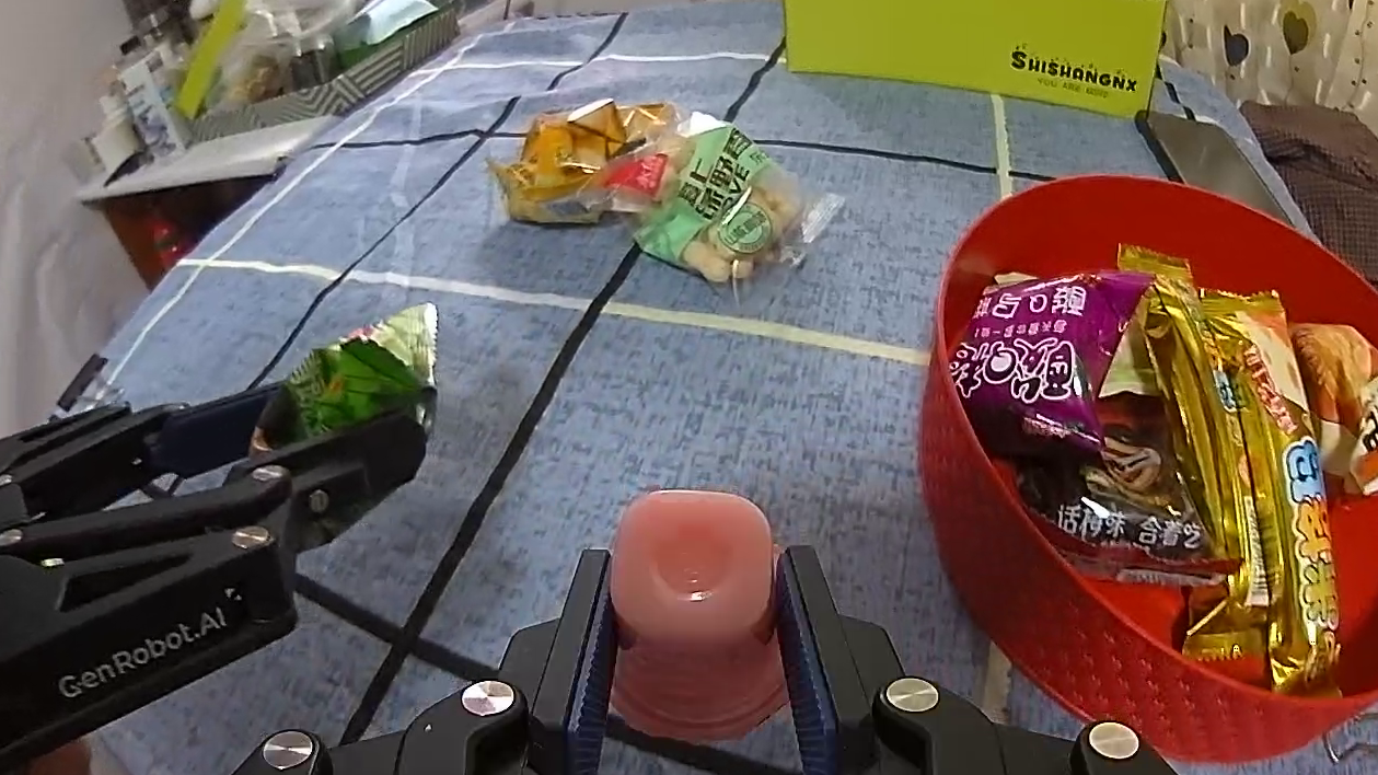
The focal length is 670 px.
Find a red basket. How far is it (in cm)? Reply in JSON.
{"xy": [1092, 643], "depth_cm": 12.1}
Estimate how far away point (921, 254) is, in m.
0.279
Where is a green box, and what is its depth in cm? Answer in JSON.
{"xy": [861, 15], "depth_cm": 39.6}
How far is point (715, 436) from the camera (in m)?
0.226
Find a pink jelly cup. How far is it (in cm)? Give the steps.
Location: (692, 558)
Endpoints: (615, 617), (772, 614)
Size in the image = √((772 - 615)² + (617 - 614)²) = 157 px
Real size ≈ 2.5 cm
Depth = focal length × real size / size in the image = 670 × 2.5 / 157 = 10.7 cm
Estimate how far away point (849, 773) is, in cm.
6.9
